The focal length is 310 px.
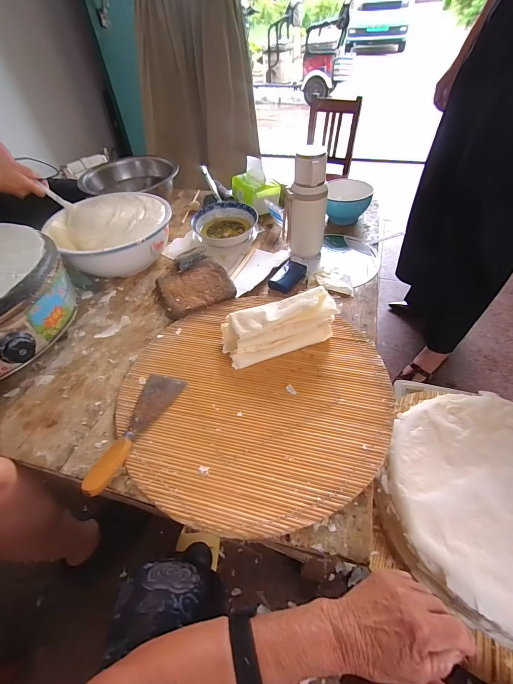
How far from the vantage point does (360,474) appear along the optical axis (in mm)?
402

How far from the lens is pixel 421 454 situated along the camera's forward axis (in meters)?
0.53

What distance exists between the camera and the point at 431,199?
0.90m

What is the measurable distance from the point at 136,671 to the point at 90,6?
2.18m

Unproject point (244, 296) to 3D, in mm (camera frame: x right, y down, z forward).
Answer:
(-25, -100, 675)

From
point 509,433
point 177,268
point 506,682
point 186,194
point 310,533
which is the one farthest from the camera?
point 186,194

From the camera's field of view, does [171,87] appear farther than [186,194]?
Yes

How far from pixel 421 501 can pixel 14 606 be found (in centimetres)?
90.4

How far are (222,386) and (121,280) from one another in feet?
1.37

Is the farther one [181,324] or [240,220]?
[240,220]

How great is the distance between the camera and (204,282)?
26.60 inches

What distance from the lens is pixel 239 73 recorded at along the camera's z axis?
114.2 centimetres

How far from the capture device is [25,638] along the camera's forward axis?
2.192 ft

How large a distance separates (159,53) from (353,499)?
149.6 cm

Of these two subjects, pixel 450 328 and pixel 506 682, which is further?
pixel 450 328

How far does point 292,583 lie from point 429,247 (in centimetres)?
97.4

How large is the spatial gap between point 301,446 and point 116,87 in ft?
6.50

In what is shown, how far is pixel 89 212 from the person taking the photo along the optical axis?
2.389 ft

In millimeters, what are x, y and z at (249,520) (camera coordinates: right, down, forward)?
(-8, 218, 377)

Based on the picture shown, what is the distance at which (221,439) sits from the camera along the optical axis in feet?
1.47

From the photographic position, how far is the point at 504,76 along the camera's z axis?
631 mm

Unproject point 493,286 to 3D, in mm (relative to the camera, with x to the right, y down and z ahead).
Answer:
(647, -152, 846)

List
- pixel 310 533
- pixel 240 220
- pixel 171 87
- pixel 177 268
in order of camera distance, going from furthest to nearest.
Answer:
pixel 171 87 → pixel 240 220 → pixel 177 268 → pixel 310 533
